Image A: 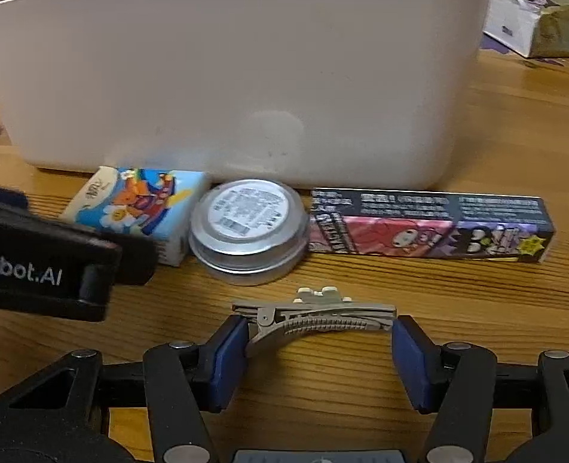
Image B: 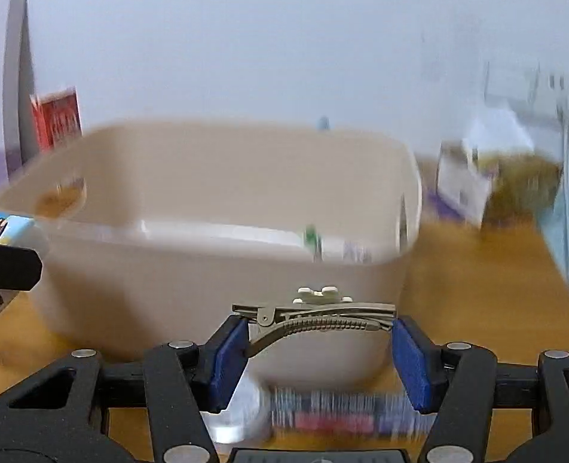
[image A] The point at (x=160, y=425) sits sixty-eight millimetres from the camera.
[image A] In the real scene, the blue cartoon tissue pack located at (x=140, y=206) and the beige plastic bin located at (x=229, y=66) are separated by seventy-seven millimetres, point to point.
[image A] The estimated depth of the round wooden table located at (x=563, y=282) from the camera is one hundred seventy-nine millimetres.
